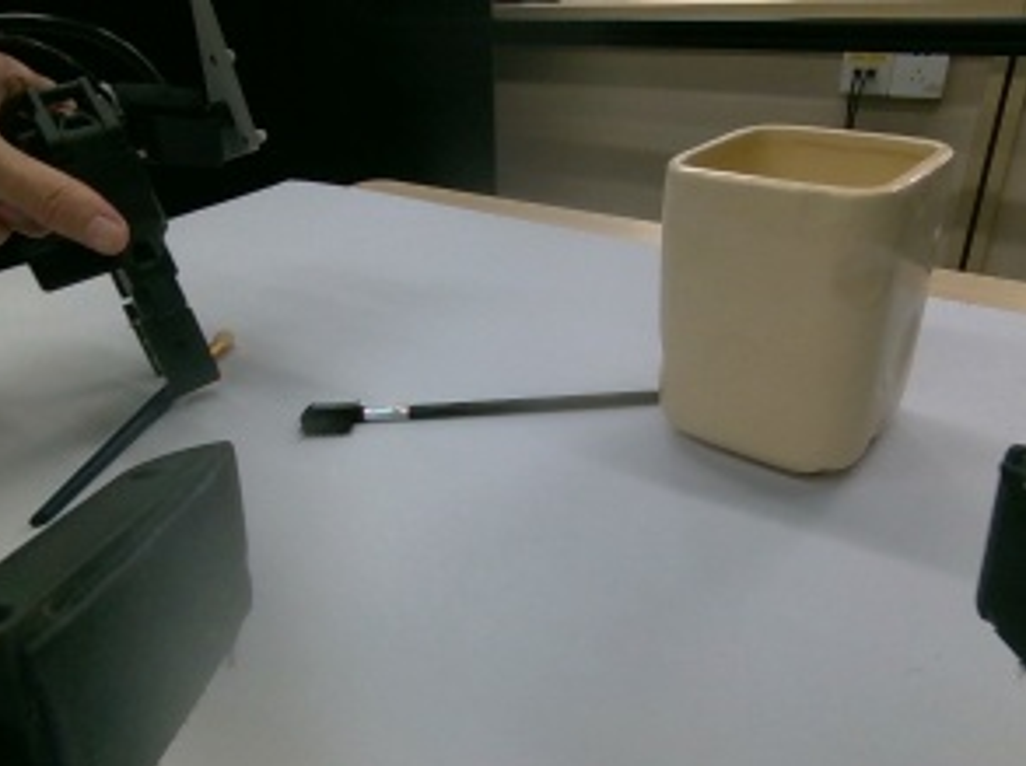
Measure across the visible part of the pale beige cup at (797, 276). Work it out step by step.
True span ≈ 13.5 cm
Edges: (777, 465), (813, 128)
Span in pixels = √((813 − 777)² + (465 − 128)²) = 339 px
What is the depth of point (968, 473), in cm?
28.6
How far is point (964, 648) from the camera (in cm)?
21.7
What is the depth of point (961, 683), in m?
0.208
